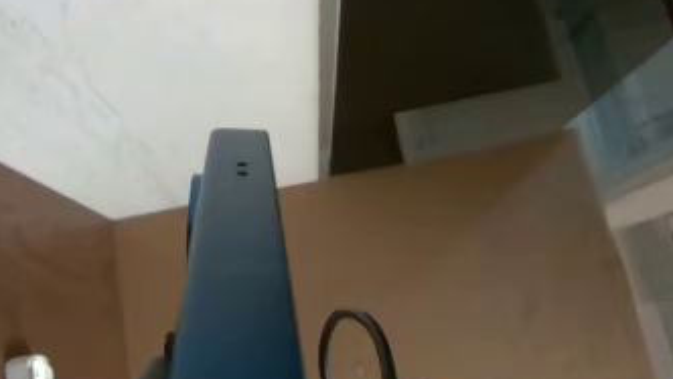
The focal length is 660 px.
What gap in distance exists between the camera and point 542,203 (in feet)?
3.516

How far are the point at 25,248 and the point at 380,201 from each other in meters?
0.557

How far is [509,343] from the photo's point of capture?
1033 mm

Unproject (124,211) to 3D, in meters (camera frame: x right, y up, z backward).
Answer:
(-0.349, -0.037, -1.047)

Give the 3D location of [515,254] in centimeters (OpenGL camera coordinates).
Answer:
(26.3, -9.6, -105.6)

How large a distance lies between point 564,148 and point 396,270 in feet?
1.061

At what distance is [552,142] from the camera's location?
3.589 feet

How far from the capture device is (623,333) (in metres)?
1.035

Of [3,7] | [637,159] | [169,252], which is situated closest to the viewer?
[3,7]

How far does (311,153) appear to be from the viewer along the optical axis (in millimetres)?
929

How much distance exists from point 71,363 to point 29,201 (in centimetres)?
21.4

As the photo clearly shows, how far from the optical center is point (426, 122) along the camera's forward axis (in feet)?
3.658

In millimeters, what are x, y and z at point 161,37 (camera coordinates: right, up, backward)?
(-133, 116, -483)

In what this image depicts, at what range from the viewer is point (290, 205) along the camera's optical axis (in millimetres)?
1073

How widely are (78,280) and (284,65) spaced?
1.563ft

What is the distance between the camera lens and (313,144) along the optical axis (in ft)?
2.898

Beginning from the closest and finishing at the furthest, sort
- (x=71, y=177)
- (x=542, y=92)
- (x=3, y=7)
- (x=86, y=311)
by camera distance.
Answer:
1. (x=3, y=7)
2. (x=71, y=177)
3. (x=86, y=311)
4. (x=542, y=92)

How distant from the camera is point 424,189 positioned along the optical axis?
1.077 metres

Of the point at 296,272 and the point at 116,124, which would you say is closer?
the point at 116,124

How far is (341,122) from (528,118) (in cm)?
30.2

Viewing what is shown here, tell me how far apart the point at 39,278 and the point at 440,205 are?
613 millimetres

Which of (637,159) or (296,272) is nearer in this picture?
(296,272)

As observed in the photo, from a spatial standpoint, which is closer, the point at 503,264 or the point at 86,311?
the point at 86,311
